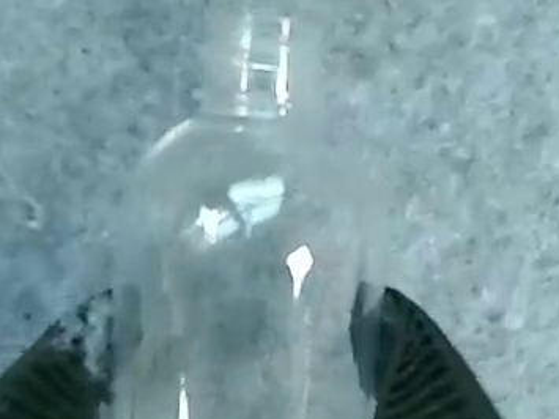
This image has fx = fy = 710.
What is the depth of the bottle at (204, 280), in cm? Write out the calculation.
Real span ≈ 4.5 cm
Endpoints: (117, 280), (361, 280)
Span in pixels = 361 - 117 = 244 px
Depth = focal length × real span / span in pixels = 710 × 4.5 / 244 = 13.1 cm
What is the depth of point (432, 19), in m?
0.142
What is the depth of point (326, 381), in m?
0.134
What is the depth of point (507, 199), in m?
0.147
